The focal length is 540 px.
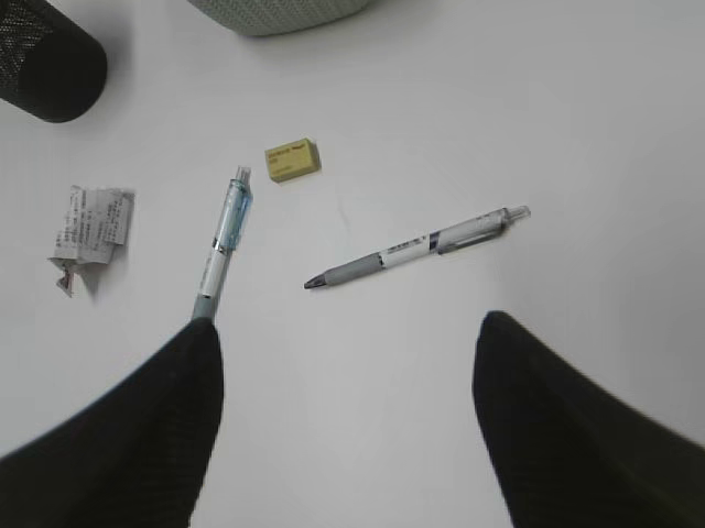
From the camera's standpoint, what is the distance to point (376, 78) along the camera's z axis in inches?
14.54

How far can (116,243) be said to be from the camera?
0.394 metres

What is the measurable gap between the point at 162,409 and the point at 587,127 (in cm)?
31.3

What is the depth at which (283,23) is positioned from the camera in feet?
1.223

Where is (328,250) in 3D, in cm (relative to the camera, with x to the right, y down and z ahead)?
(-1.7, 0.4, 35.5)

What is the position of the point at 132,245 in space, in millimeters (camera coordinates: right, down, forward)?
(-160, 2, 391)

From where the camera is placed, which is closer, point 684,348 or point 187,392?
point 187,392

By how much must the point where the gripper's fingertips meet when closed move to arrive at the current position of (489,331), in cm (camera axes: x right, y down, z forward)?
(2.8, -0.8, -1.3)

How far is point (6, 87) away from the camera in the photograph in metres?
0.379

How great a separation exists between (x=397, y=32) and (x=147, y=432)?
0.344m

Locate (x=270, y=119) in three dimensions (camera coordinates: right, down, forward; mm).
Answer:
(-60, -88, 383)

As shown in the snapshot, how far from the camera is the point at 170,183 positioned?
39.2 centimetres

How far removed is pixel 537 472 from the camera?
8.8 centimetres

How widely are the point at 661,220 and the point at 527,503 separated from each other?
268mm

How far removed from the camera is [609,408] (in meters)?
0.081

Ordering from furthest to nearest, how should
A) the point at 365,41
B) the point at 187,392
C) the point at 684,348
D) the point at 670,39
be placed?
the point at 365,41
the point at 670,39
the point at 684,348
the point at 187,392

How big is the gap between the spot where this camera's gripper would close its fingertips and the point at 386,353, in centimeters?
21.8

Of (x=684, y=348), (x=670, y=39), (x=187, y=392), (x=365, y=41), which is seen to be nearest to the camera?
(x=187, y=392)

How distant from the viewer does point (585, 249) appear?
0.317 metres

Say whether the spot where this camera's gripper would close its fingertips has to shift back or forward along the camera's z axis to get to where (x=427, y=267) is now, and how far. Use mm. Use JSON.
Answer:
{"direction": "forward", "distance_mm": 216}

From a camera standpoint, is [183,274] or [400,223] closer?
[400,223]

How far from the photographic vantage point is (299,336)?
349mm

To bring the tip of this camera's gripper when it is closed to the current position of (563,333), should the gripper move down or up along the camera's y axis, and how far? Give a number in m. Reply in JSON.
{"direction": "down", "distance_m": 0.026}

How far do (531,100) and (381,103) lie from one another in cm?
9.6

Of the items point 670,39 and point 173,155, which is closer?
point 670,39

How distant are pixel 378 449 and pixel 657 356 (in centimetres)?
16.6

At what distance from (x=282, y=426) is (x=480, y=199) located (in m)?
0.189
